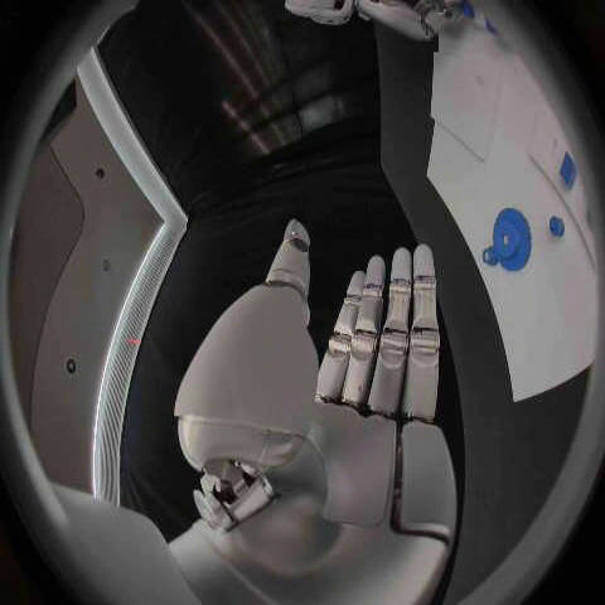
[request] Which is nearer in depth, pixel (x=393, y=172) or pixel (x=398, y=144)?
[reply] pixel (x=398, y=144)
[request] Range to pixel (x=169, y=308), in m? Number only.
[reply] 1.116
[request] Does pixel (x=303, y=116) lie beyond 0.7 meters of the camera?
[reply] Yep.
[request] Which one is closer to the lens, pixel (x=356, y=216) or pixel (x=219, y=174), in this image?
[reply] pixel (x=356, y=216)
